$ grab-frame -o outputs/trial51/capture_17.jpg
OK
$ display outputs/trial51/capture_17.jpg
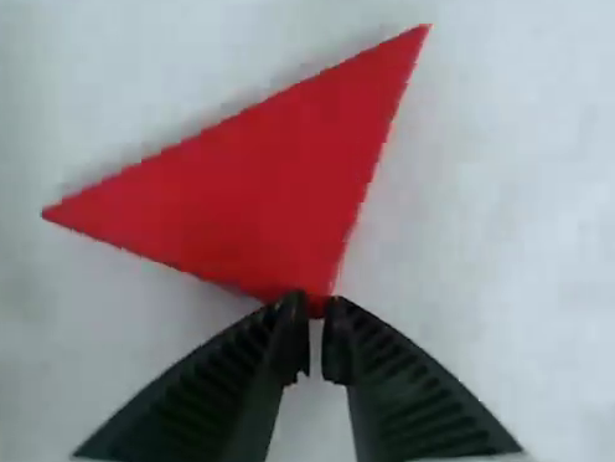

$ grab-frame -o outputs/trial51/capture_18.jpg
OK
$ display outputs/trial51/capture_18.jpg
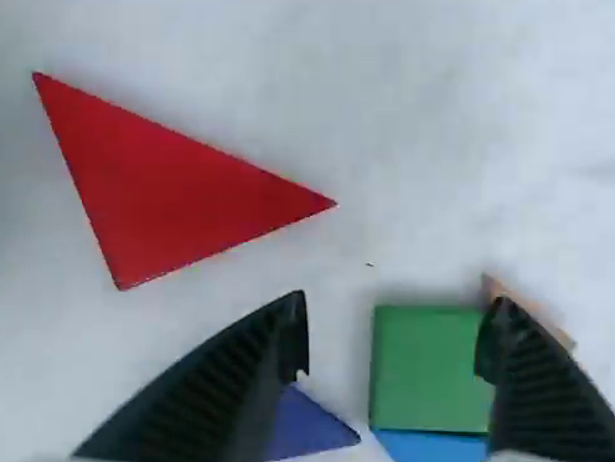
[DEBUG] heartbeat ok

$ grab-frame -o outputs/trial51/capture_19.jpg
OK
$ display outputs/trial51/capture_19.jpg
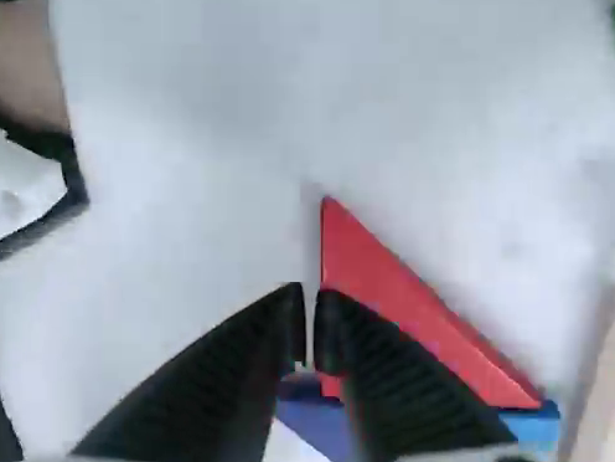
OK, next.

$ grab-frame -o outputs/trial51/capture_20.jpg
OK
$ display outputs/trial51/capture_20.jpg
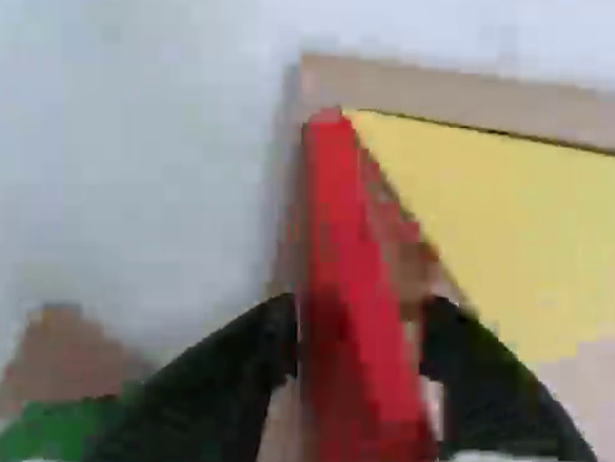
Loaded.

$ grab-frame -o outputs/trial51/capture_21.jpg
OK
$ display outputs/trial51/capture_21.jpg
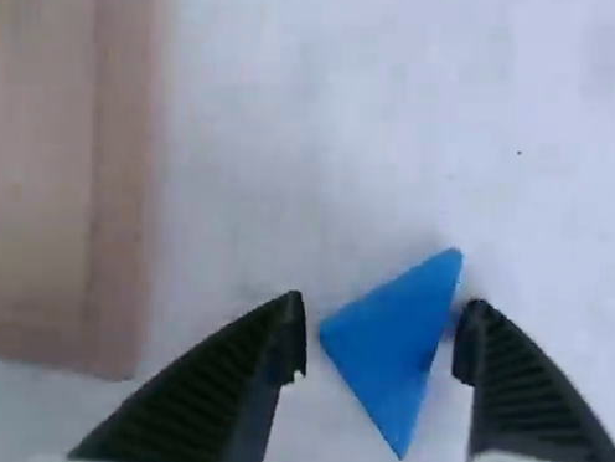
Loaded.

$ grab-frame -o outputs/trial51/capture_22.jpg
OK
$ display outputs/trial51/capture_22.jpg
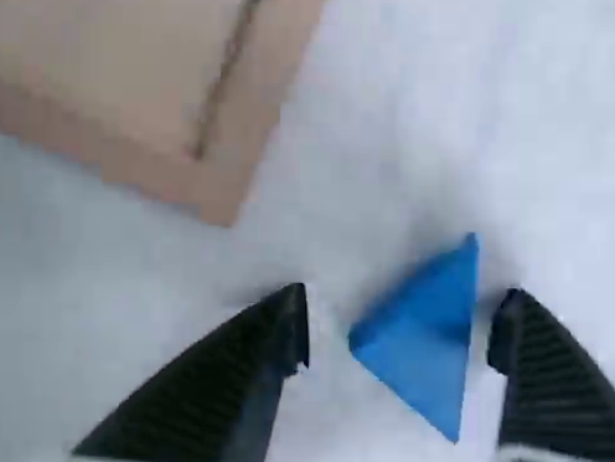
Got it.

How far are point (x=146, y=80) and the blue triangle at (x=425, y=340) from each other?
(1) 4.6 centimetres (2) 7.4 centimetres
2
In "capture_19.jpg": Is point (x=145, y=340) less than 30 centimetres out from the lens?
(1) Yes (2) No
1
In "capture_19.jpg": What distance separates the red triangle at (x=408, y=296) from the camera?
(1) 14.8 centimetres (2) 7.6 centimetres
1
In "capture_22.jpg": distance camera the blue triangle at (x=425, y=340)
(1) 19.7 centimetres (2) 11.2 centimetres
2
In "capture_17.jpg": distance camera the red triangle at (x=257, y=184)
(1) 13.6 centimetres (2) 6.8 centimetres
1
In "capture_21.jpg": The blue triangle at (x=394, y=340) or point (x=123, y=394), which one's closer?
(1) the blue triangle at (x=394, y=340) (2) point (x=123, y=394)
1
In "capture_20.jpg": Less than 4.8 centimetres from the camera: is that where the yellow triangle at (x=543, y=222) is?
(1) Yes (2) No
2
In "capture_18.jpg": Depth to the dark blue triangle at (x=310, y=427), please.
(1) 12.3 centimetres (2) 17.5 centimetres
2
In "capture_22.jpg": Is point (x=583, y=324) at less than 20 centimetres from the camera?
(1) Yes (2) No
1
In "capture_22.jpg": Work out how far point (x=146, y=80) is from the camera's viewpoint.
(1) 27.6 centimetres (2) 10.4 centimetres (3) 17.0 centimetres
2
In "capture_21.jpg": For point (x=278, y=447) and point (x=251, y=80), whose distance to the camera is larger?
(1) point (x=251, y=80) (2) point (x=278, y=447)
2
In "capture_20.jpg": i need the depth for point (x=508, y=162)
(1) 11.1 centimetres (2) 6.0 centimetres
1
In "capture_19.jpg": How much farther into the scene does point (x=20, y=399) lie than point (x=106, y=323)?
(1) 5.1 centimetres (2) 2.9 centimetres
2
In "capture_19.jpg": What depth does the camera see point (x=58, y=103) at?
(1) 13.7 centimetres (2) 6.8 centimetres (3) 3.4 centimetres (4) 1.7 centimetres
1
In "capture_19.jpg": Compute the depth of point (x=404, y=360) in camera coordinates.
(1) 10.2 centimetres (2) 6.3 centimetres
1
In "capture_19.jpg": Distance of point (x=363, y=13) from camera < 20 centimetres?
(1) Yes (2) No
1
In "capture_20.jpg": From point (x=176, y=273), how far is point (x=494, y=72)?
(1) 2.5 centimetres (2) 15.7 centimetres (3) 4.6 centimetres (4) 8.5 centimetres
4
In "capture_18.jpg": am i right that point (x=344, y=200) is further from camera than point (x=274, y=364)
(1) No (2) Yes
2
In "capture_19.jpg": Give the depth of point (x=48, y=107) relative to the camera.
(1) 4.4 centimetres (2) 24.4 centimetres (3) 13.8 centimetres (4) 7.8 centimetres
3
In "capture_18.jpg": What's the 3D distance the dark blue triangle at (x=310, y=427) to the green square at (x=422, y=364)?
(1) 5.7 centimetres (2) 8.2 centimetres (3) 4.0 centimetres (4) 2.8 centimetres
3
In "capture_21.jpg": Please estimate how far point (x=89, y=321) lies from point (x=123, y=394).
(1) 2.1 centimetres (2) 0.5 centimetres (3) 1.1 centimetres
1
